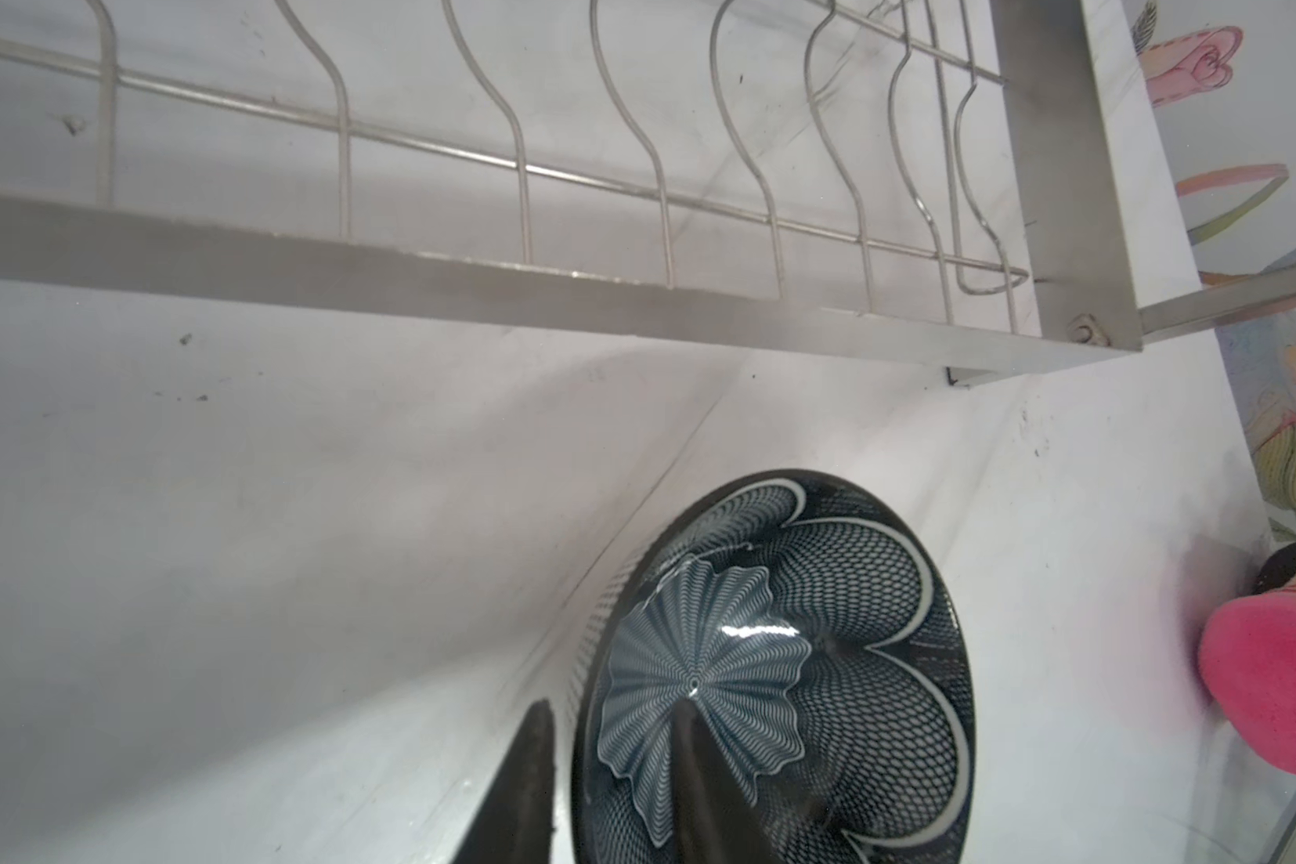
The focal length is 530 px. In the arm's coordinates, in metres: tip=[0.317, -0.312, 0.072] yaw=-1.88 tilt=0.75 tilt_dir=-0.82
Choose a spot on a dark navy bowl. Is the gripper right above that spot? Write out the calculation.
Dark navy bowl: at (806, 667)
Where the gripper would land: (594, 724)
Offset right in the picture: about 0.086 m
Offset up in the picture: about -0.005 m (measured parallel to the ground, though from here the point appears above the landing spot)
Picture right, in the arm's axes = (cos(yaw), sin(yaw)) = (cos(-1.88), sin(-1.88)) = (-0.304, -0.953)
Picture up, in the arm's axes = (-sin(yaw), cos(yaw)) = (0.953, -0.304)
Move = offset right * picture right + offset up * picture up = 0.086 * (-0.304, -0.953) + (-0.005) * (0.953, -0.304) = (-0.031, -0.080) m
New position = tip + move = (0.317, -0.312) + (-0.031, -0.080) = (0.286, -0.392) m
Length of the move = sqrt((-0.031)^2 + (-0.080)^2) = 0.086 m
Lined up (within 0.02 m)? 0.086 >= 0.02, so no
